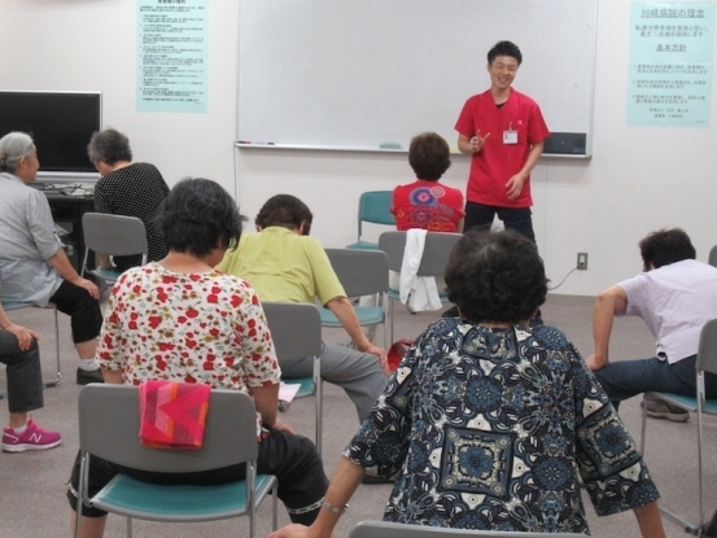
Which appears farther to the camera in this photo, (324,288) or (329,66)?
(329,66)

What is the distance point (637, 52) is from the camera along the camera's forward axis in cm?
690

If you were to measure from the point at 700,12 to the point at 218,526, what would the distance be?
495cm

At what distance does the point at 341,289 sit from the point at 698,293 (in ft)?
3.83

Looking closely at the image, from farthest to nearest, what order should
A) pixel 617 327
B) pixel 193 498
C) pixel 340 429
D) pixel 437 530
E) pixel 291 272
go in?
pixel 617 327 > pixel 340 429 > pixel 291 272 > pixel 193 498 > pixel 437 530

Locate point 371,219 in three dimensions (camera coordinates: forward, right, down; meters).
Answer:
(6.97, 0.08, -0.32)

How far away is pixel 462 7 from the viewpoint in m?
7.05

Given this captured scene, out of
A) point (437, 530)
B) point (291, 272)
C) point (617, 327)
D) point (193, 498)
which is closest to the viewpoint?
point (437, 530)

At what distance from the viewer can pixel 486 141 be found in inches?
241

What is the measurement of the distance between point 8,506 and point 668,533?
2.16 meters

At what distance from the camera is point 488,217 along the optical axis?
20.3ft

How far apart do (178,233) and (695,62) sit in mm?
5140

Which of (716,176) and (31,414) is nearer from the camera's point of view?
(31,414)

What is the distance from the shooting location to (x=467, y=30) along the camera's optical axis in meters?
7.06

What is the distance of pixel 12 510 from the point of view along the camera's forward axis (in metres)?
3.54

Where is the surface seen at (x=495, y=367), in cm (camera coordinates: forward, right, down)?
(193, 25, 18)

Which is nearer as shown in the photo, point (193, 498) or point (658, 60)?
point (193, 498)

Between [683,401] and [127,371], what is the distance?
5.96 ft

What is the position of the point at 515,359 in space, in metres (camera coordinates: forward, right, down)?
(1.93, 0.28, 0.16)

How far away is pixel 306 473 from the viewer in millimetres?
2762

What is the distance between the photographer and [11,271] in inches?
184

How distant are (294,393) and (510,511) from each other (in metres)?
1.30

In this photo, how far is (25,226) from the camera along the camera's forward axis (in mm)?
4657
